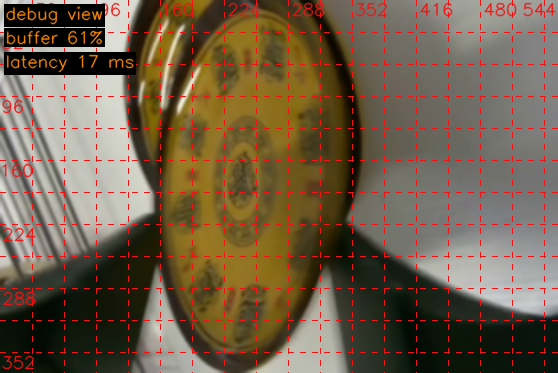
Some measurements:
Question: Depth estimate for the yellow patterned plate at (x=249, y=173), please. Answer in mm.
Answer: The yellow patterned plate at (x=249, y=173) sits about 148 mm away.

